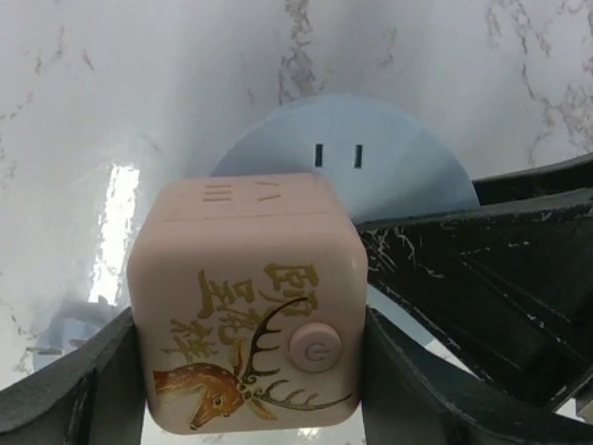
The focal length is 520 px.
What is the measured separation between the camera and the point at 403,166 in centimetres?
17.6

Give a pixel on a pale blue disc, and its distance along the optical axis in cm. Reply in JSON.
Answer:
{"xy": [395, 162], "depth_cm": 17.6}

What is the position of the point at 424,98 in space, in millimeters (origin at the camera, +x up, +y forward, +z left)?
(60, 261, -62)

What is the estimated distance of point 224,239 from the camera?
117 millimetres

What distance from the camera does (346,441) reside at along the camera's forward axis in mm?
278

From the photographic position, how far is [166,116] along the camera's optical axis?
0.784 feet

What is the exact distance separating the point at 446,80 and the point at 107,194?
17.1 cm

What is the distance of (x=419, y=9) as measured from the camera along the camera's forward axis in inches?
10.05

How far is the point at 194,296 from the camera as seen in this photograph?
0.385 feet

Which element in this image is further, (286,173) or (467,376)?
(286,173)

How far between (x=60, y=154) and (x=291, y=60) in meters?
0.114

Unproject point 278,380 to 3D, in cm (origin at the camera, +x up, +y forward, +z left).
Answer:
(-3.9, 12.6, 0.4)

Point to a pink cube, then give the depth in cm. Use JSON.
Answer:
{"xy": [253, 307], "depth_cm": 12.0}

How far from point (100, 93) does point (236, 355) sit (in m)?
0.159

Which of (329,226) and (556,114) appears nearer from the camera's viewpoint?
(329,226)

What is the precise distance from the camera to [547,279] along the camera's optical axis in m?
0.152

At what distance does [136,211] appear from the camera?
0.241 meters

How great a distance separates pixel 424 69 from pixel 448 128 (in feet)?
0.101

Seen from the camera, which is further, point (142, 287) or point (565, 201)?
point (565, 201)
